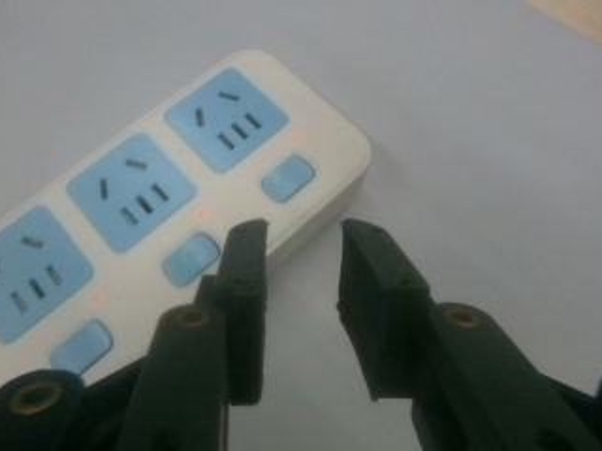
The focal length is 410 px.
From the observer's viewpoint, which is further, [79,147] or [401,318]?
[79,147]

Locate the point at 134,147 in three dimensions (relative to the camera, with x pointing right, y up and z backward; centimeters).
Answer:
(-5.9, 2.8, -14.0)

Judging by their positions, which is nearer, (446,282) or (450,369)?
(450,369)

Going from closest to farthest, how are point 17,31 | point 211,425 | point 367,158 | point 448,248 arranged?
point 211,425, point 367,158, point 448,248, point 17,31

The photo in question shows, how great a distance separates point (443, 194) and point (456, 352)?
12.1cm

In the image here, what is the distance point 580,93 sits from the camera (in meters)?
0.20

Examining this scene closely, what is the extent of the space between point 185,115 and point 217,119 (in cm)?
1.2

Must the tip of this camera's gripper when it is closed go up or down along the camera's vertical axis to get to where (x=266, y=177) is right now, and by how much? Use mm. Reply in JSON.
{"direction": "up", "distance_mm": 23}

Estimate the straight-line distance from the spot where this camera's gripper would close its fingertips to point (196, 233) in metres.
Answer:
0.04

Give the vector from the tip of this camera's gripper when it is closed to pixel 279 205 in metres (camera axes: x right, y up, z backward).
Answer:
(-0.007, 0.013, -0.024)

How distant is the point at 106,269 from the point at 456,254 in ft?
0.43

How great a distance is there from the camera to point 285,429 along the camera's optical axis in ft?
0.46

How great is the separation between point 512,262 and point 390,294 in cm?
11.4

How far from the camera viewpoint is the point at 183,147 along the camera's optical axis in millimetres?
141

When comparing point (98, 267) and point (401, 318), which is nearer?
point (401, 318)

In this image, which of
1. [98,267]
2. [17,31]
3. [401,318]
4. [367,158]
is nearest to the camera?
[401,318]

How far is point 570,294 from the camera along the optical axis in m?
0.17

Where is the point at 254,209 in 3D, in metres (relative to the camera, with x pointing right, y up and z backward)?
(-0.016, 0.005, -0.135)

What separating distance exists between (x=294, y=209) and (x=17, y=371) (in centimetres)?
9.7

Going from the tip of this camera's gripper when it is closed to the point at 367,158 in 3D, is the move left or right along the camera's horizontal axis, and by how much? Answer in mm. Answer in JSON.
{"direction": "right", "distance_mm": 23}

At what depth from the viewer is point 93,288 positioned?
123 mm

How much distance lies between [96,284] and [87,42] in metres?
0.13

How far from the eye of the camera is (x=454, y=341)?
0.07 m

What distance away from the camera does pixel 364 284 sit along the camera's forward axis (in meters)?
0.09

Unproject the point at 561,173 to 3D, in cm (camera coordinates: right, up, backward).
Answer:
(11.0, 2.2, -18.2)

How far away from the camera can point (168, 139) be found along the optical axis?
0.14 metres

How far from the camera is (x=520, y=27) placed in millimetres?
208
